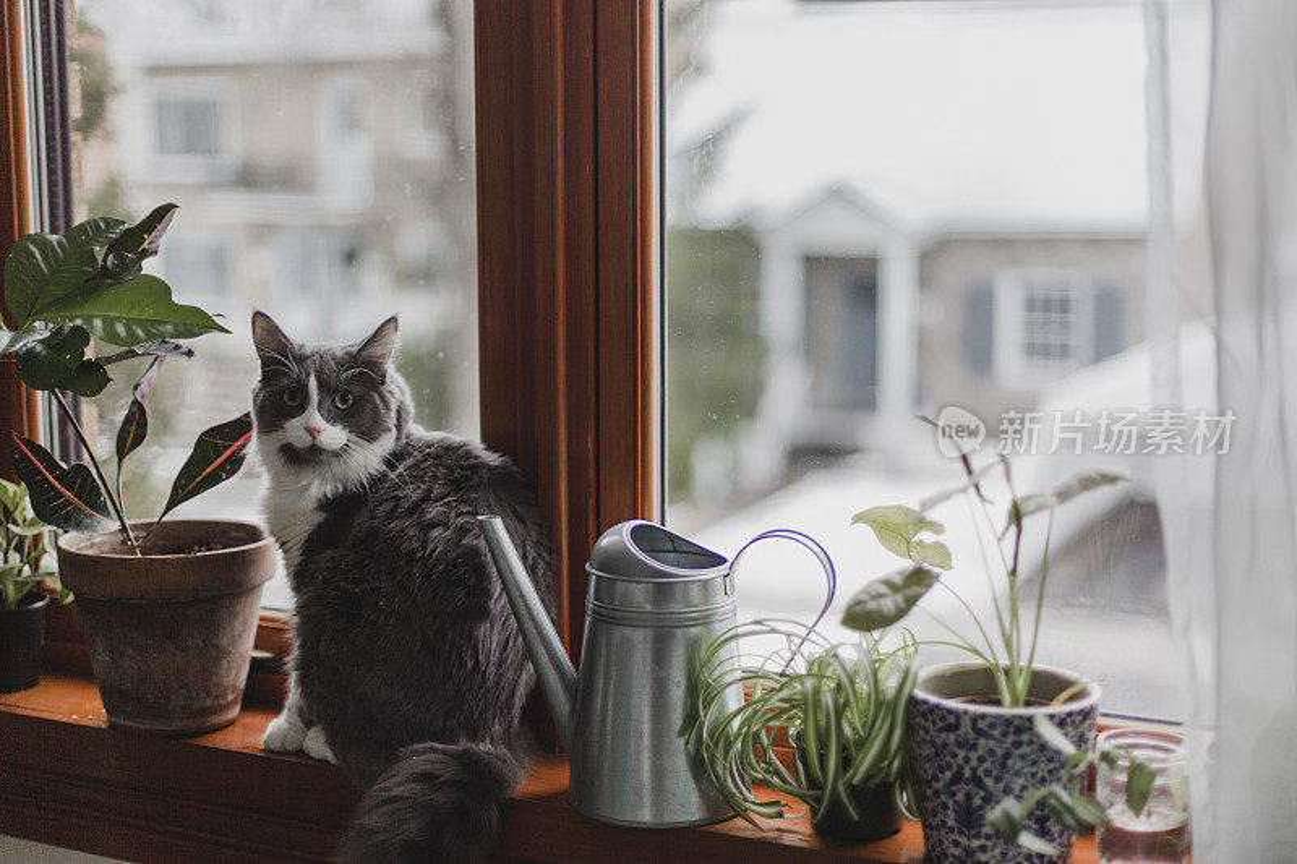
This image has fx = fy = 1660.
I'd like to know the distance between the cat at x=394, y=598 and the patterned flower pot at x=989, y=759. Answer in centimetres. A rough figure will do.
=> 50
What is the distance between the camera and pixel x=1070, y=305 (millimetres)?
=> 1269
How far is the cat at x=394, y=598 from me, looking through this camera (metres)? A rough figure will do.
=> 1.36
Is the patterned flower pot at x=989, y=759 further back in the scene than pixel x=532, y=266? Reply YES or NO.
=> NO
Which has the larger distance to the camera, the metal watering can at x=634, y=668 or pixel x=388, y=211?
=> pixel x=388, y=211
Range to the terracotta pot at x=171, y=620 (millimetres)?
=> 1455
